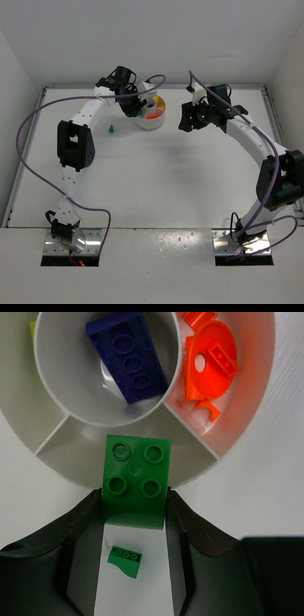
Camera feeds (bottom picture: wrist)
fingertip distance (the round white dish at (x=14, y=428)) ... 0.08 meters
fingers closest to the purple brick at (x=128, y=361) or the green four-stud brick at (x=136, y=474) ... the green four-stud brick
the small green brick at (x=125, y=560) horizontal side vs hand ... left
